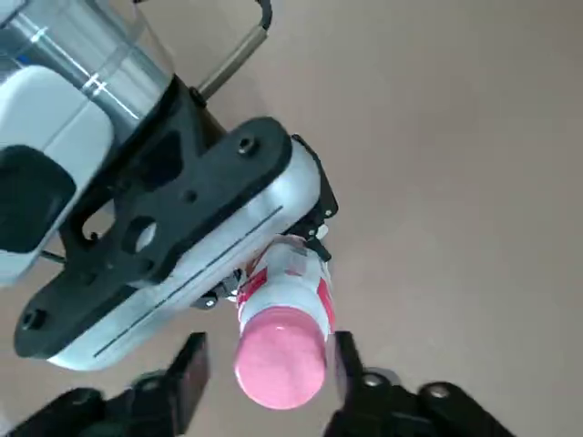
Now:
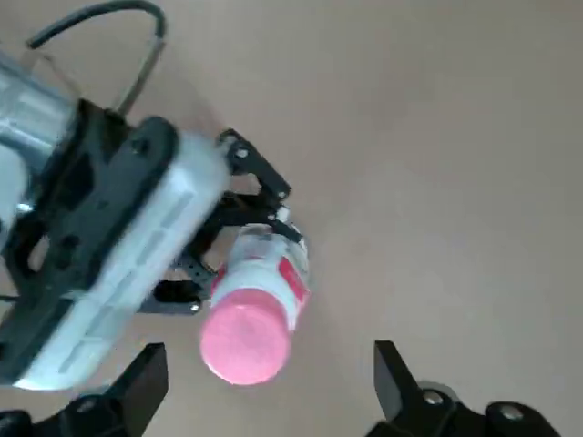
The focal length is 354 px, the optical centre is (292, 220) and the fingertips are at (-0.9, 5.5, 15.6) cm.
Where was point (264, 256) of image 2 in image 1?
[303, 273]
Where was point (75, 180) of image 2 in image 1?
[154, 159]
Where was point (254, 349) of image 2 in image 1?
[290, 374]
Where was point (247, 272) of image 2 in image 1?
[287, 289]
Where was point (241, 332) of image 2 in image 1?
[280, 354]
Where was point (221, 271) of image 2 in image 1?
[258, 280]
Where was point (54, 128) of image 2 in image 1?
[144, 100]
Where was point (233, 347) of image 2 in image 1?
[270, 368]
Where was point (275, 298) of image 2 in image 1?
[315, 322]
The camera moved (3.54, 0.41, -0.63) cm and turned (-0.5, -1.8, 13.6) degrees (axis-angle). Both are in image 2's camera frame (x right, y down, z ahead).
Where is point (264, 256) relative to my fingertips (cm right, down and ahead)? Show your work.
Same point in image 1: (303, 273)
Lens distortion: small
Corrected for the turn = (303, 273) rotated by (0.5, 1.8, -13.6) degrees = (326, 265)
Disparity in x = 326 - 264 = 62 px
Pixels from centre = 326 - 292 = 34 px
Depth = (focal length * move right - pixels from centre * move ahead) / disparity = (354 * 3.54 - 34 * (-0.63)) / 62 = (1253.16 - (-21.42)) / 62 = 1274.58 / 62 = 20.6 cm
Right of the camera = (x - centre x) * depth / focal length = (264 - 292) * 20.6 / 354 = -1.6 cm
Down from the camera = (y - centre y) * depth / focal length = (256 - 220) * 20.6 / 354 = 2.1 cm
Offset = (right, down, depth) - fingertips = (-1.6, 2.1, 20.6) - (-0.9, 5.5, 15.6) = (-0.7, -3.4, 5.0) cm
Is that point where the fingertips would close? no
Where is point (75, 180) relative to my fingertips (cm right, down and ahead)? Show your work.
Same point in image 1: (154, 159)
Lens distortion: small
Corrected for the turn = (154, 159) rotated by (0.5, 1.8, -13.6) degrees = (156, 189)
Disparity in x = 156 - 75 = 81 px
Pixels from centre = 156 - 292 = -136 px
Depth = (focal length * move right - pixels from centre * move ahead) / disparity = (354 * 3.54 - (-136) * (-0.63)) / 81 = (1253.16 - 85.68) / 81 = 1167.48 / 81 = 14.4 cm
Right of the camera = (x - centre x) * depth / focal length = (75 - 292) * 14.4 / 354 = -8.8 cm
Down from the camera = (y - centre y) * depth / focal length = (180 - 220) * 14.4 / 354 = -1.6 cm
Offset = (right, down, depth) - fingertips = (-8.8, -1.6, 14.4) - (-0.9, 5.5, 15.6) = (-7.9, -7.1, -1.2) cm
Is that point where the fingertips would close? no
